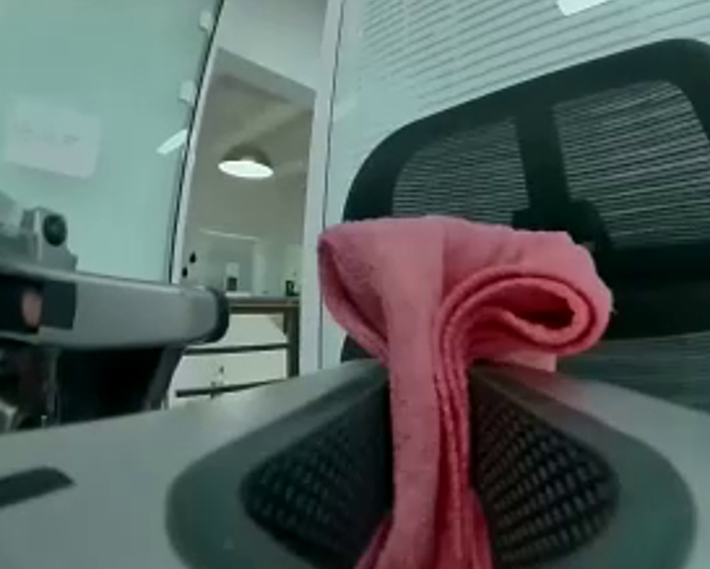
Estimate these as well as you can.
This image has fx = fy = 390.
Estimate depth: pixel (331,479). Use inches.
4 in.
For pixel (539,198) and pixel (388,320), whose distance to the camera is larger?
Pixel (539,198).
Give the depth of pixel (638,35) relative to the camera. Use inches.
12 in.
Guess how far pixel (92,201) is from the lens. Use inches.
47 in.
